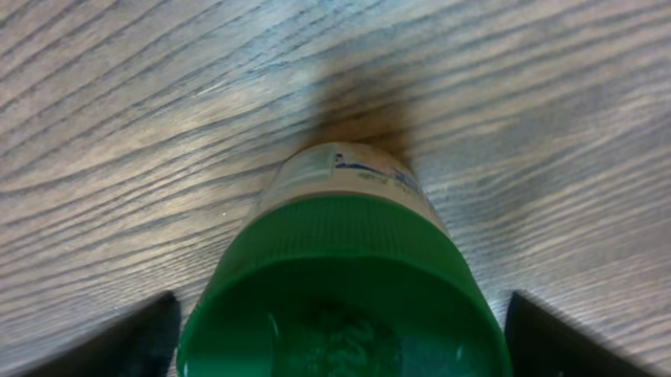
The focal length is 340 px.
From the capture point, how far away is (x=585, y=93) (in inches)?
4.92

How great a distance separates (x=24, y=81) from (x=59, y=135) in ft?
0.073

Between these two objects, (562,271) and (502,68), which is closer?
(502,68)

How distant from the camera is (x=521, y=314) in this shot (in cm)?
7.8

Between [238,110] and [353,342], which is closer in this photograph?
[353,342]

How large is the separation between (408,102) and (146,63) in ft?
0.325

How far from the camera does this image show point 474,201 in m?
0.141

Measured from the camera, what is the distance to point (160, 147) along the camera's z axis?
137 mm

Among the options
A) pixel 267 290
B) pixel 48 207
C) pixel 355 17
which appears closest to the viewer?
pixel 267 290

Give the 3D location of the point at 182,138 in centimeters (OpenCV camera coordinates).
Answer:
(-6.1, -2.0, 13.6)

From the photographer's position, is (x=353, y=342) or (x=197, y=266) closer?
(x=353, y=342)

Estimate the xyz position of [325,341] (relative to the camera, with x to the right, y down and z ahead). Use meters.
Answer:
(-0.002, 0.028, 0.062)

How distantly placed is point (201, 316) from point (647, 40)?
16.3 cm

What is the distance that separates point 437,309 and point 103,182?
0.475 ft

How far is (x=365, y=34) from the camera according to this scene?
12.0 cm

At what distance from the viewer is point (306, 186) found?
84mm

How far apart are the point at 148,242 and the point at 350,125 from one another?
105mm

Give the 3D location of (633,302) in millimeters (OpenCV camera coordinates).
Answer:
(137, 52, 155)

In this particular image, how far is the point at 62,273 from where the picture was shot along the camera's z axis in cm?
16.0

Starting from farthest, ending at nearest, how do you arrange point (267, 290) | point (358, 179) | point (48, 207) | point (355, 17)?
1. point (48, 207)
2. point (355, 17)
3. point (358, 179)
4. point (267, 290)

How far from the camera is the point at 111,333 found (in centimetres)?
7.0

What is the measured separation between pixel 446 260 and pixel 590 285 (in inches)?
5.13

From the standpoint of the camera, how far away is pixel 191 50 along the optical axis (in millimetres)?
124
